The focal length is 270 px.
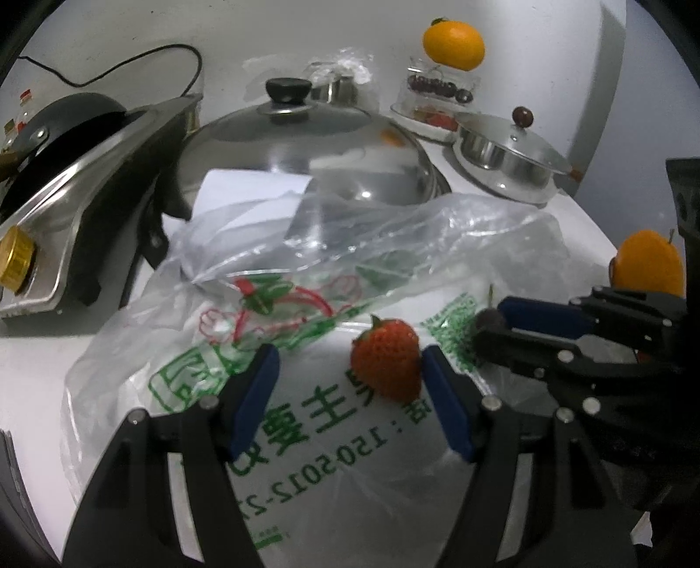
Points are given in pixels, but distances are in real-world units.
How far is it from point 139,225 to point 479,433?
293 mm

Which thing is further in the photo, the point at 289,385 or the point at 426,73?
the point at 426,73

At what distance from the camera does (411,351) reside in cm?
11.4

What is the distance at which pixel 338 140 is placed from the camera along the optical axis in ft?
0.591

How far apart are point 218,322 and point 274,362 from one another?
0.034m

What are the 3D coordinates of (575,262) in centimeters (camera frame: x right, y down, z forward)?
(24.2, -2.2, 21.0)

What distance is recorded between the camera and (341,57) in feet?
0.914

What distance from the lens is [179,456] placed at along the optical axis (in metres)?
0.091

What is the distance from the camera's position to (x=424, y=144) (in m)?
0.350

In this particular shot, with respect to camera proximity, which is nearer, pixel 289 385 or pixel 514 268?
pixel 289 385

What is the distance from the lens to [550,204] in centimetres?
28.4

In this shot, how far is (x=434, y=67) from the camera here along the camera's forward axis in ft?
0.963

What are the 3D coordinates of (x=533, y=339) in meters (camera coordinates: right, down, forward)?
(0.080, 0.025, 0.095)

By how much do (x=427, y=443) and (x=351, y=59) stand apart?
0.430m

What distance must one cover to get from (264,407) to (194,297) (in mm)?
55

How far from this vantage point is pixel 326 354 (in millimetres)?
140

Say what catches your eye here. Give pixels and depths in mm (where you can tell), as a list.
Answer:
- printed clear plastic bag (305,262)
- stove (66,174)
- domed steel wok lid (305,153): 169 mm
- lidded steel pot (507,158): 219 mm
- red strawberry (387,365): 111 mm

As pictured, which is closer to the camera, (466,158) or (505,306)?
(505,306)
